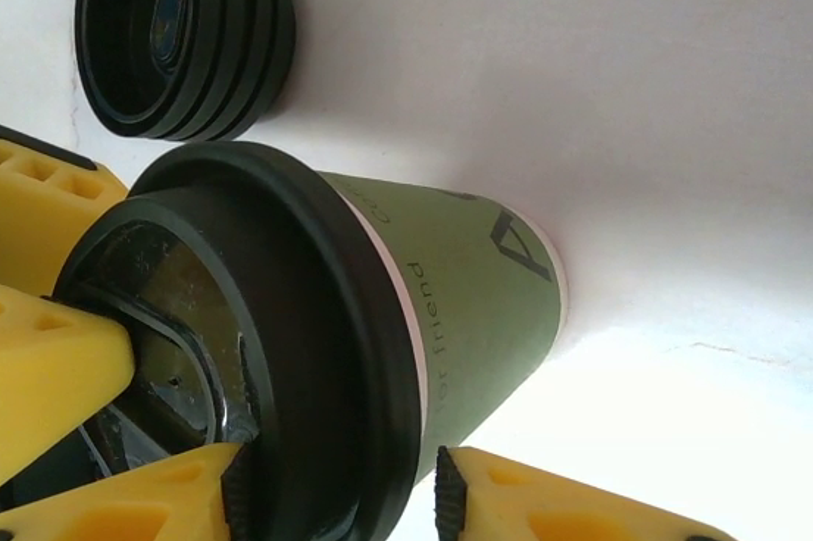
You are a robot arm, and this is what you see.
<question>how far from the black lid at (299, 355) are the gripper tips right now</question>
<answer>2.2 cm</answer>
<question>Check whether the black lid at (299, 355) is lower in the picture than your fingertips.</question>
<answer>no</answer>
